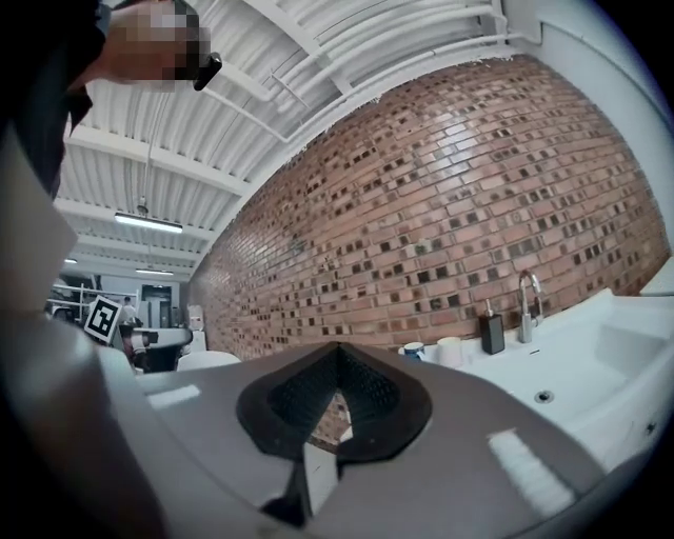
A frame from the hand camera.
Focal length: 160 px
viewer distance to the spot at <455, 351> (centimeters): 43.2
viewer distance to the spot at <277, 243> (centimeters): 123.6
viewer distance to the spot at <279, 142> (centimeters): 151.0
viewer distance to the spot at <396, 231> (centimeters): 71.4
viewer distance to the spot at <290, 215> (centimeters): 118.5
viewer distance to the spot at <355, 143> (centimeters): 91.5
